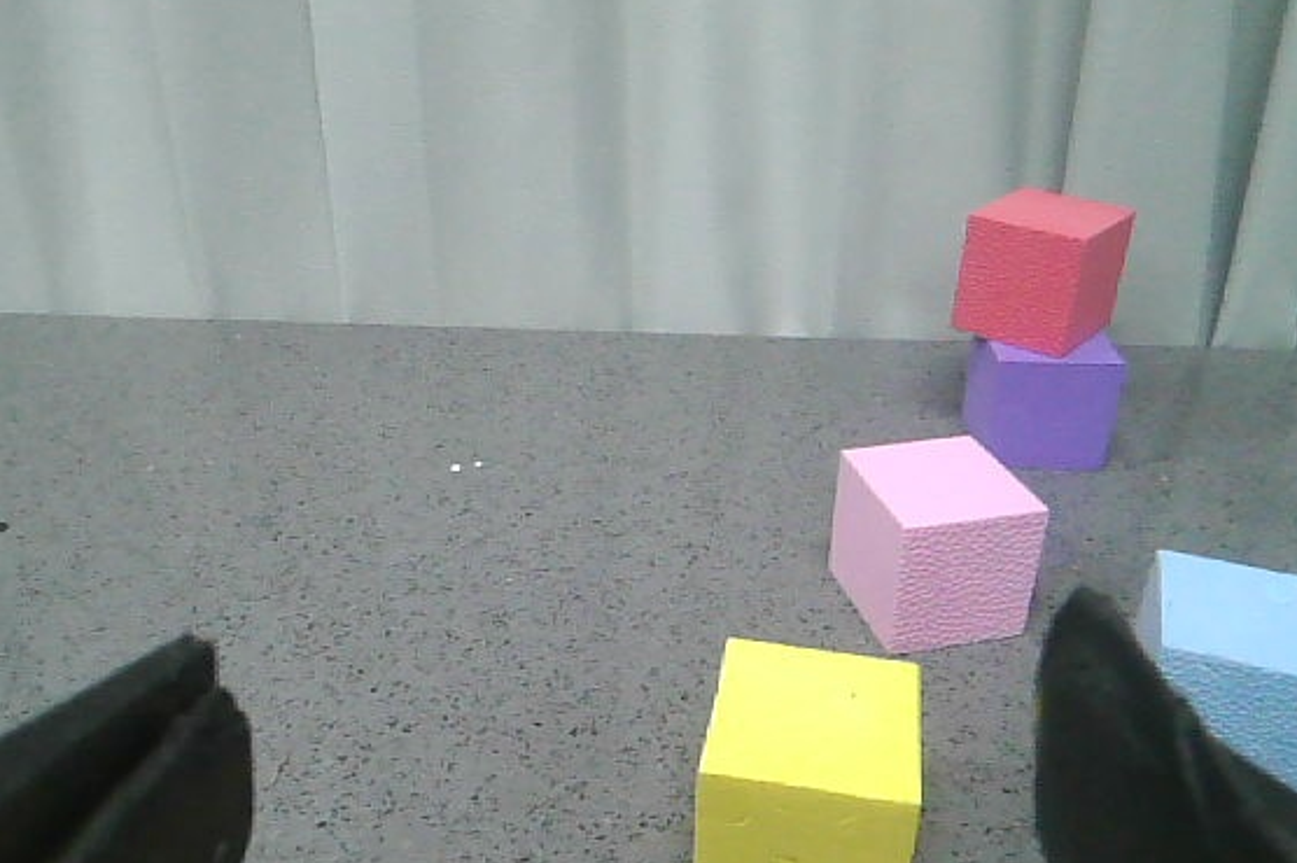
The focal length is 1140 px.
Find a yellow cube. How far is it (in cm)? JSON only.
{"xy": [812, 759], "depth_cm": 31.5}
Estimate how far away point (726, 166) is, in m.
0.686
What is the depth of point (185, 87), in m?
0.671
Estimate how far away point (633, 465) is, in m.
0.583
